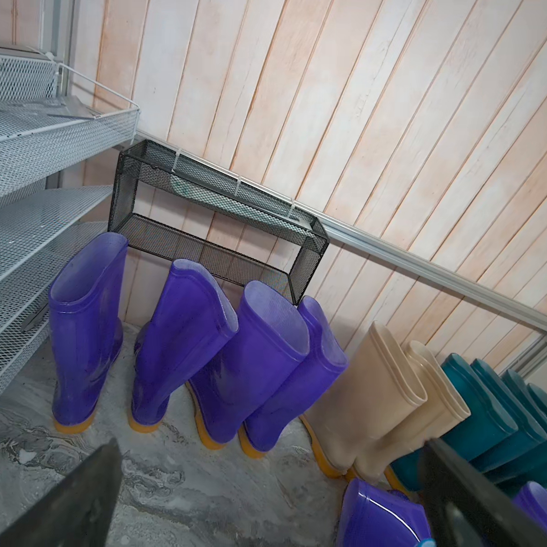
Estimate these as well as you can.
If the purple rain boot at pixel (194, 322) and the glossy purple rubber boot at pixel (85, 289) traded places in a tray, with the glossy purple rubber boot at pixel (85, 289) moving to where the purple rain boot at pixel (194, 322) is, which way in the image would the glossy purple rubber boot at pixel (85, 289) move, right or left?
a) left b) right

b

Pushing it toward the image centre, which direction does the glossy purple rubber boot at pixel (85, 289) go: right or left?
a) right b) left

a

